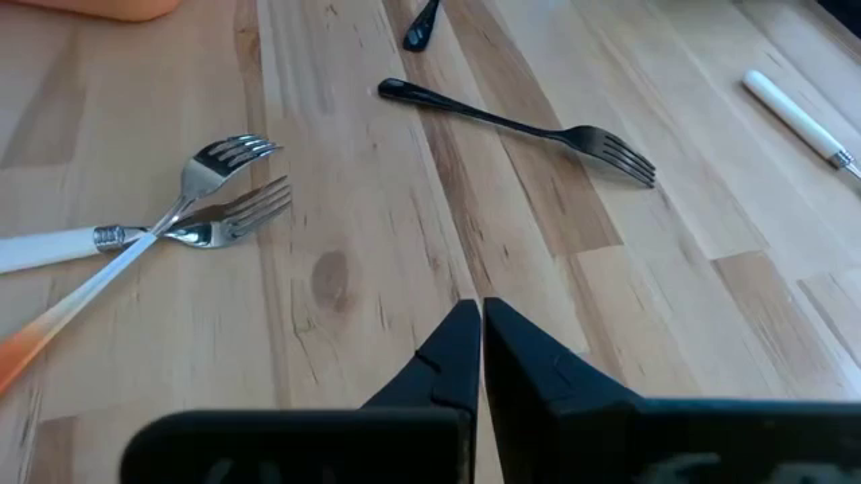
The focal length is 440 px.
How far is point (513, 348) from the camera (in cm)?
7.6
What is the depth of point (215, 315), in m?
0.19
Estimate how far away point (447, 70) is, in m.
0.29
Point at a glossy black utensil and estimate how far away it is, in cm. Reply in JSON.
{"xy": [417, 38], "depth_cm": 30.0}
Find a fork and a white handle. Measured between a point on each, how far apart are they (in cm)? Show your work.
Fork: pixel (589, 140), depth ≈ 25.7 cm
White handle: pixel (797, 118), depth ≈ 30.1 cm
Offset in the image plane ≈ 16.3 cm
Depth offset = 30.1 − 25.7 = 4.4 cm
Total distance = √(offset in the image plane² + depth offset²) = √(16.3² + 4.4²) = 16.9 cm
